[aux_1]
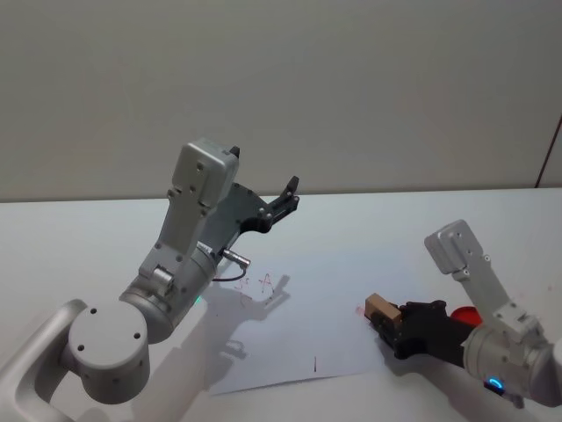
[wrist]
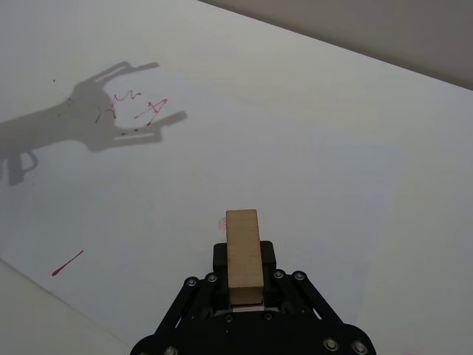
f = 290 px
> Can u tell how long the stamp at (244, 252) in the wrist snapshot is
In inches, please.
2.0 inches
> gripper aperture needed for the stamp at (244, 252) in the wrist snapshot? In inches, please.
0.7 inches
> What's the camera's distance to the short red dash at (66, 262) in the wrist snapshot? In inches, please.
7.0 inches
